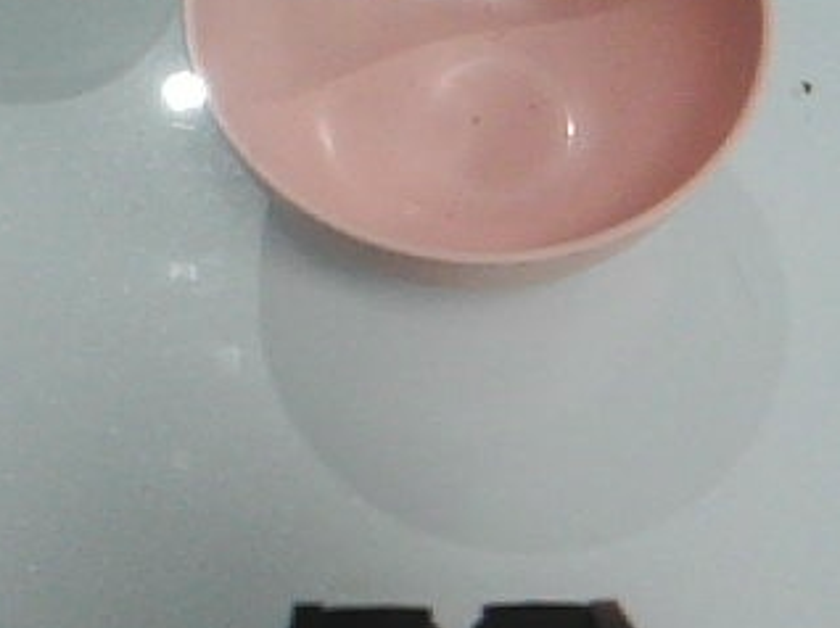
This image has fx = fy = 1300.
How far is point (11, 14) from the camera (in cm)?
36.3
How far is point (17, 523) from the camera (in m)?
0.310
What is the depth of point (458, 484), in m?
0.318
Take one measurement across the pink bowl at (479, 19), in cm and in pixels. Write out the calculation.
Actual span ≈ 13.7 cm
Edges: (186, 19), (764, 19)
Span in pixels = 764 − 186 = 578 px
